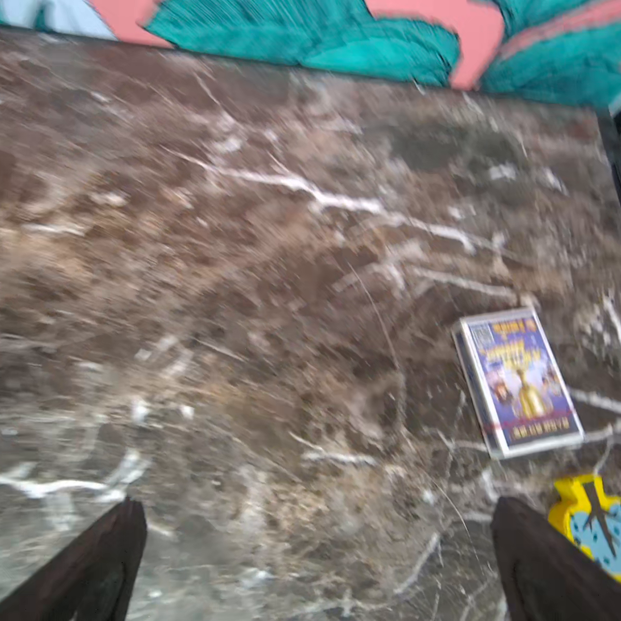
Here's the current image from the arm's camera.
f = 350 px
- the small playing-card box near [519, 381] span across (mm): 65
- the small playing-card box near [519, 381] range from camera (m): 0.24
